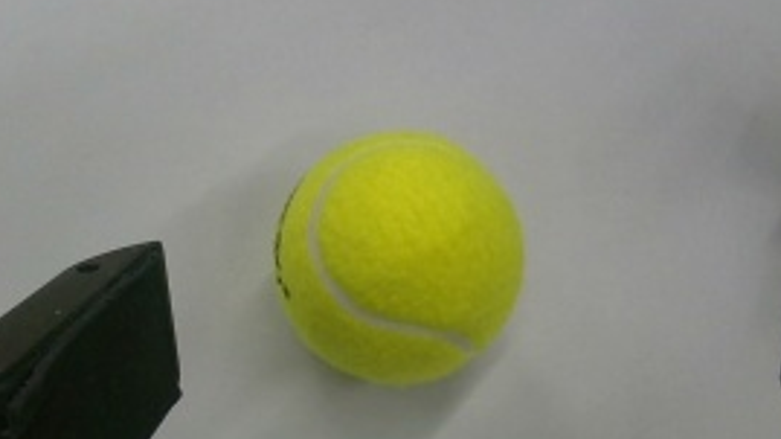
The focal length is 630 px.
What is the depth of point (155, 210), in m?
0.193
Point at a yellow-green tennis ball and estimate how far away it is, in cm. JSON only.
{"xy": [396, 239], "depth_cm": 13.8}
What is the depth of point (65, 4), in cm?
21.5
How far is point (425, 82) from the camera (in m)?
0.248
